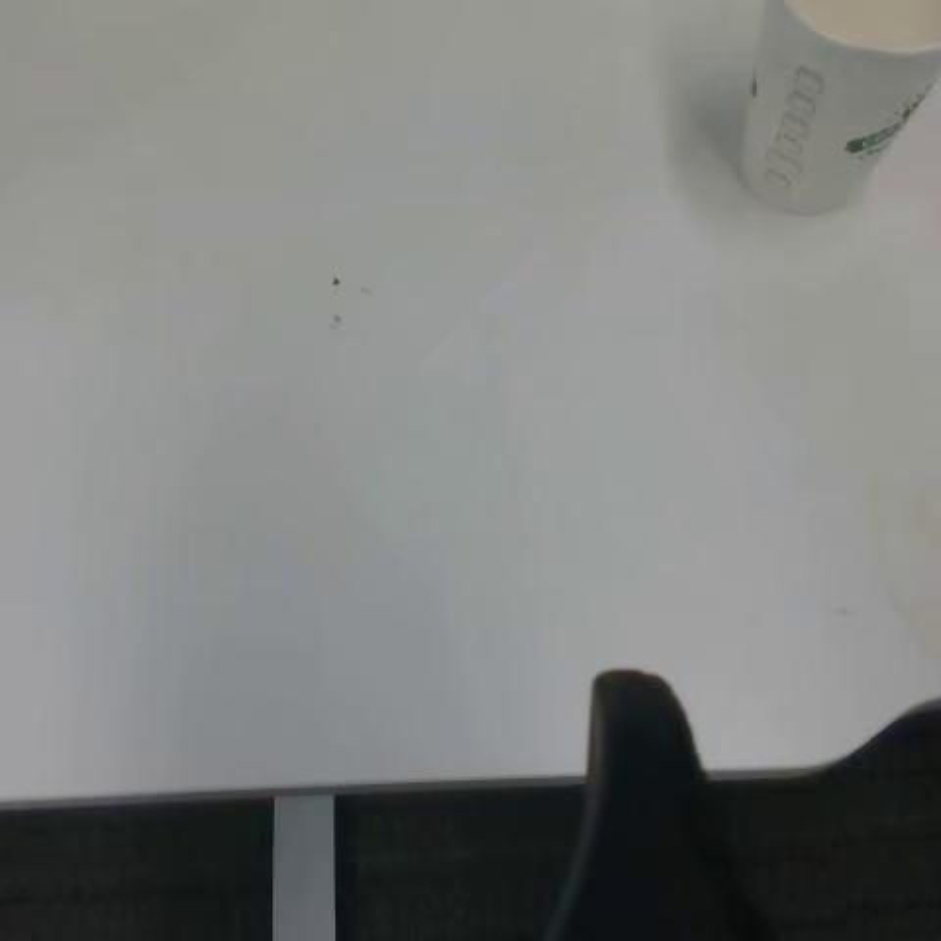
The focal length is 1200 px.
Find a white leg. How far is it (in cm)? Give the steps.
Pixel: (304, 900)
Edge pixels: (273, 868), (334, 868)
Apparent size = 334 - 273 = 61 px
True size ≈ 6.5 cm
Depth = focal length × true size / apparent size = 1200 × 6.5 / 61 = 127.9 cm
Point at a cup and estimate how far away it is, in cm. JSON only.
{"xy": [836, 93], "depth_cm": 48.7}
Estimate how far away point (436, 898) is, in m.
1.29
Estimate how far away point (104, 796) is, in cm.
47.5
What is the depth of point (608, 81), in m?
0.62
